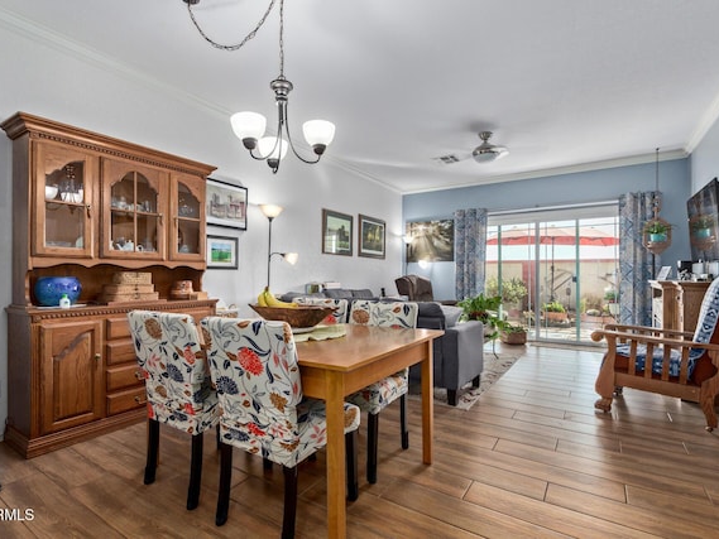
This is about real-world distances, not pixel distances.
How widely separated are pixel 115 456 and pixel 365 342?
1694mm

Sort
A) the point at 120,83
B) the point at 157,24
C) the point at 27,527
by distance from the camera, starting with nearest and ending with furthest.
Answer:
1. the point at 27,527
2. the point at 157,24
3. the point at 120,83

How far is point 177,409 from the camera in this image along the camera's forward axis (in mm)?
1860

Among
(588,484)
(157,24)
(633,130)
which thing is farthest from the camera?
(633,130)

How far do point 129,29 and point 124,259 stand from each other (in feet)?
5.18

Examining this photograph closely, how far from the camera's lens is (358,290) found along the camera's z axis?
5591 mm

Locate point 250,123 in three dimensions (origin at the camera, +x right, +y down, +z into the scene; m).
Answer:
(-0.62, -0.84, 2.21)

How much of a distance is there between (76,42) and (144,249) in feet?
5.07

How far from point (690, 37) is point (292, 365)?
3513mm

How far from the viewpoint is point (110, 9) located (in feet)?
7.92

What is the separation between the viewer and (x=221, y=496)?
172 centimetres

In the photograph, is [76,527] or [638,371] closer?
[76,527]

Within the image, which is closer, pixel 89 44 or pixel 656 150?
pixel 89 44

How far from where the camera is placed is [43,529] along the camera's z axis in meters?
1.64

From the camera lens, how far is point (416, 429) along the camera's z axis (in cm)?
277

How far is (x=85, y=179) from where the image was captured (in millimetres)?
2557

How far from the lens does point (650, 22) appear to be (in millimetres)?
2631

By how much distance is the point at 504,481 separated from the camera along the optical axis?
210cm

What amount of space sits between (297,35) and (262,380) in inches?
93.7

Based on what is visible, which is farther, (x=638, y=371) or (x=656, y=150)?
(x=656, y=150)

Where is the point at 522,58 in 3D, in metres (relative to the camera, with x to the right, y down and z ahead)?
(1.25, -1.63, 3.05)

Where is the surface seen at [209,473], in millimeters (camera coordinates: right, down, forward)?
(-833, 1131, 2131)

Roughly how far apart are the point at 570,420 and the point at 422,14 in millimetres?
3052
